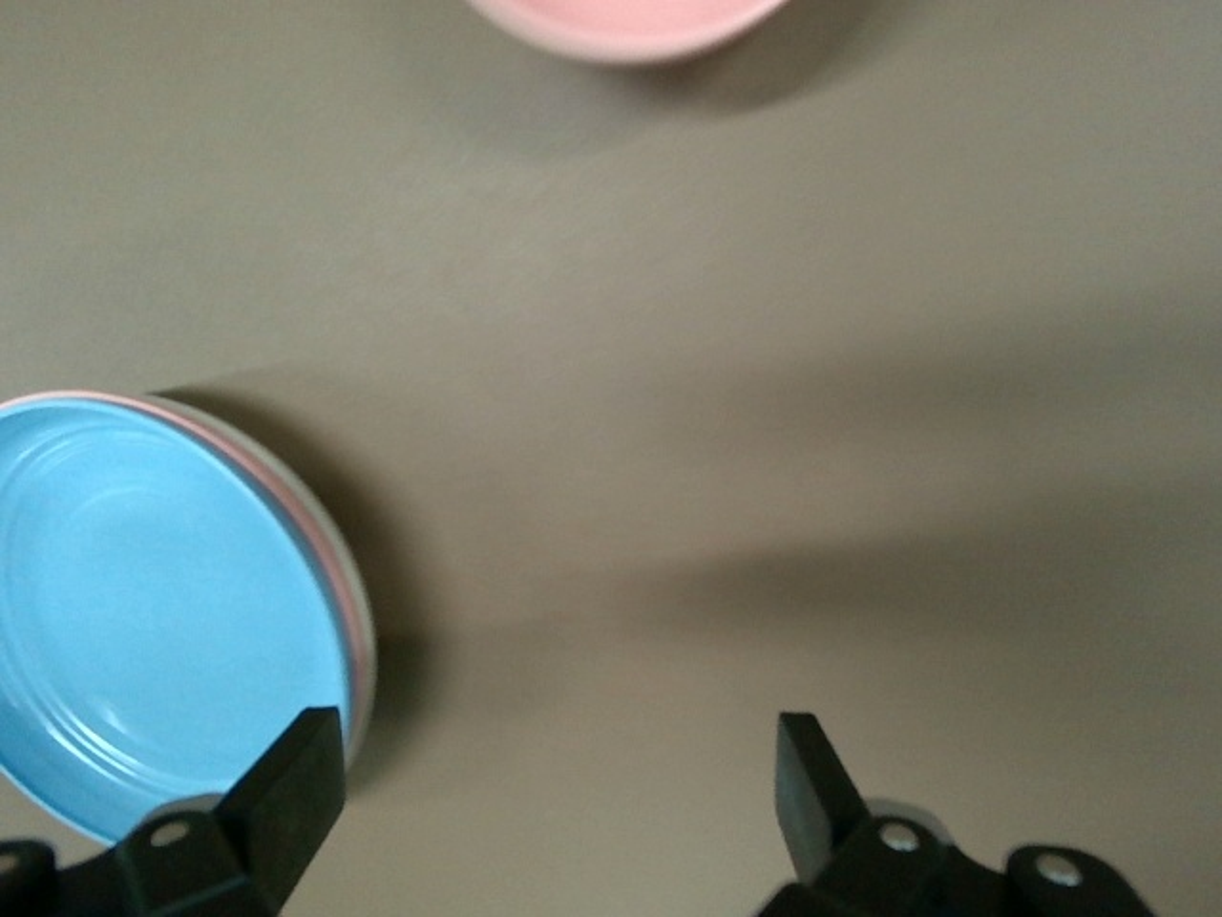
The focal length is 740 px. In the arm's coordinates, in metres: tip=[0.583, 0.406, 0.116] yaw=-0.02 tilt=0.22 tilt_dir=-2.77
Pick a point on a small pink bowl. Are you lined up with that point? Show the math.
Small pink bowl: pixel (592, 29)
Going straight down, the gripper lands at: (649, 554)
Gap right in the picture ≈ -0.009 m
Gap up in the picture ≈ 0.170 m
Picture right, in the arm's axes = (cos(yaw), sin(yaw)) = (cos(-0.02), sin(-0.02)) = (1.000, -0.020)
Picture up, in the arm's axes = (-sin(yaw), cos(yaw)) = (0.020, 1.000)
Move = gap right × picture right + gap up × picture up = -0.009 × (1.000, -0.020) + 0.170 × (0.020, 1.000) = (-0.006, 0.170) m
New position = tip + move = (0.583, 0.406) + (-0.006, 0.170) = (0.577, 0.576) m
Distance to move = √((-0.006)² + 0.170²) = 0.170 m
Lined up (within 0.02 m)? 0.170 ≥ 0.02, so no
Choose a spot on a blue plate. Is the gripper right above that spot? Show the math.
Blue plate: pixel (172, 631)
Going straight down, the gripper lands at: (649, 554)
Gap right in the picture ≈ -0.199 m
Gap up in the picture ≈ -0.038 m
Picture right, in the arm's axes = (cos(yaw), sin(yaw)) = (cos(-0.02), sin(-0.02)) = (1.000, -0.020)
Picture up, in the arm's axes = (-sin(yaw), cos(yaw)) = (0.020, 1.000)
Move = gap right × picture right + gap up × picture up = -0.199 × (1.000, -0.020) + (-0.038) × (0.020, 1.000) = (-0.200, -0.034) m
New position = tip + move = (0.583, 0.406) + (-0.200, -0.034) = (0.383, 0.372) m
Distance to move = √((-0.200)² + (-0.034)²) = 0.203 m
Lined up (within 0.02 m)? 0.203 ≥ 0.02, so no
